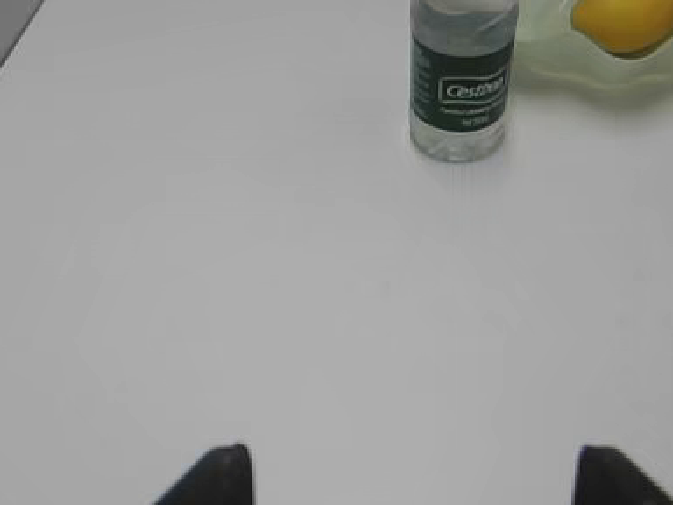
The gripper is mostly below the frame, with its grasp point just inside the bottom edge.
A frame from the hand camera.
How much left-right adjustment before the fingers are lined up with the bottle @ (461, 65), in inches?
right 1.3 in
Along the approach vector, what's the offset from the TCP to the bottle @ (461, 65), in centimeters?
about 37.7 cm
